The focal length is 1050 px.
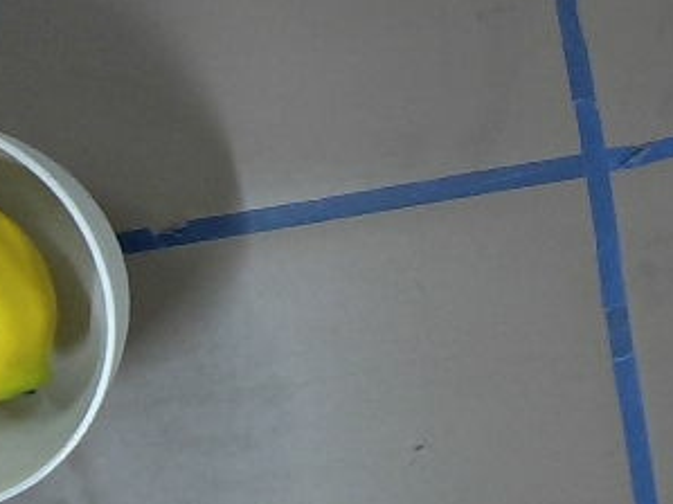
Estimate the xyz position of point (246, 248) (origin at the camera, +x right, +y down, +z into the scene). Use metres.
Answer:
(-0.038, -0.002, 0.455)

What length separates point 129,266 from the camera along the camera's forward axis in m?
0.47

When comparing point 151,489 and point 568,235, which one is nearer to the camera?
point 568,235

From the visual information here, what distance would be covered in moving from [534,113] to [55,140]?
202mm

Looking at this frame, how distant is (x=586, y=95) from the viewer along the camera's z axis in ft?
1.38

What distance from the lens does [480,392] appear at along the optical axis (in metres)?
0.45

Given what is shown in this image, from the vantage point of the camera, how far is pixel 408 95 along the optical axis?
431 mm

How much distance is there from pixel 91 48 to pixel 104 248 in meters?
0.10

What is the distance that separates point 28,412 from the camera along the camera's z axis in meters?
0.47

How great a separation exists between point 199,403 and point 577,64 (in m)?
0.22

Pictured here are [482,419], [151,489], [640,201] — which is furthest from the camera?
[151,489]

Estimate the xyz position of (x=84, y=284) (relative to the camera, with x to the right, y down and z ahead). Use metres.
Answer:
(-0.107, 0.014, 0.468)

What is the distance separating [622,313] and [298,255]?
0.14 meters

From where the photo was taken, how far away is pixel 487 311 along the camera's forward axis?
1.452 ft

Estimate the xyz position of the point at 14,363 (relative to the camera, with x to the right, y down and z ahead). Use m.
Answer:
(-0.123, 0.043, 0.428)

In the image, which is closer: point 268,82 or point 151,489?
point 268,82

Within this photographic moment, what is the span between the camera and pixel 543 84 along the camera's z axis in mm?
421

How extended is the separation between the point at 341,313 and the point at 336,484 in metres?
0.08

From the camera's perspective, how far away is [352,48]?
43.1 centimetres

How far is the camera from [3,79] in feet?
1.50

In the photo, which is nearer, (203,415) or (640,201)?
(640,201)

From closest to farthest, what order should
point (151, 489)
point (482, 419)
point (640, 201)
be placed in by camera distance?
point (640, 201)
point (482, 419)
point (151, 489)

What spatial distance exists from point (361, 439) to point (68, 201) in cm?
16.3
